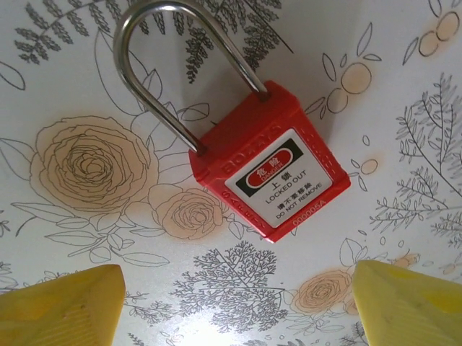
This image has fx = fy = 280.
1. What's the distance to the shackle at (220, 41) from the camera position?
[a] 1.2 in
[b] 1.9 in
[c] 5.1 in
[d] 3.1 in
[d]
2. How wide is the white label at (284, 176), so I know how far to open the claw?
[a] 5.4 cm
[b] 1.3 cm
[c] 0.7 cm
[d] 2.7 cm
[d]
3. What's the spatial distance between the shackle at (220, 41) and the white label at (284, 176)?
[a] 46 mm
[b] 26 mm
[a]
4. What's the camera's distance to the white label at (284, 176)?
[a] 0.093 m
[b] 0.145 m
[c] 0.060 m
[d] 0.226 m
[a]
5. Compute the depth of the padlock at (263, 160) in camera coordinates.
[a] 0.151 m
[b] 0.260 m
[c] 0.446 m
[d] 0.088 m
[d]
